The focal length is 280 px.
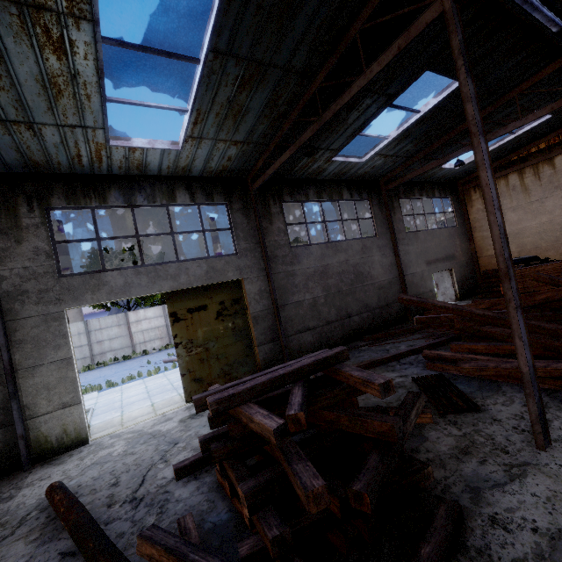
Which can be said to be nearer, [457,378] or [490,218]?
[490,218]

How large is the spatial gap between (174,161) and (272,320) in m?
6.69

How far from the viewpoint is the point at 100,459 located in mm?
6949

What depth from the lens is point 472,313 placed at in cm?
736

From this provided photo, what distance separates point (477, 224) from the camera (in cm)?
1902

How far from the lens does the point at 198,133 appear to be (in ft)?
26.8

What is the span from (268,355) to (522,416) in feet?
25.1

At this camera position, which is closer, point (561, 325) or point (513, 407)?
point (513, 407)

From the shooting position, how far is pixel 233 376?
34.3 feet

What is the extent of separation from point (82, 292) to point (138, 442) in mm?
4523

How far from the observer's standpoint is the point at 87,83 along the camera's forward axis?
19.3ft

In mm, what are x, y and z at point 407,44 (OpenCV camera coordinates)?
(2328, -4343, 5156)

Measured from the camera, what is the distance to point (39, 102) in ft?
19.7

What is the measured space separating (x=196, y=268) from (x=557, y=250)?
19534 millimetres

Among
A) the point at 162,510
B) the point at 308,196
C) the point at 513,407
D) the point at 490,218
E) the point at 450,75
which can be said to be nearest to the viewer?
the point at 490,218

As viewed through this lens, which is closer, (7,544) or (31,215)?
(7,544)

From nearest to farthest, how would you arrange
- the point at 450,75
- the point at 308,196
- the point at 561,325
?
1. the point at 561,325
2. the point at 450,75
3. the point at 308,196

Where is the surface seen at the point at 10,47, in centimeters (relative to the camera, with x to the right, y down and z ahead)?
(-471, -405, 489)

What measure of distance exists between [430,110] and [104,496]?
1431 cm

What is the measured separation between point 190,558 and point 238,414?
1672 millimetres

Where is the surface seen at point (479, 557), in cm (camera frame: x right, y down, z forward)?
(217, 303, 308)

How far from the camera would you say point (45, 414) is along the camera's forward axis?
24.9 ft

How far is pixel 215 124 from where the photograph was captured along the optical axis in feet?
26.2
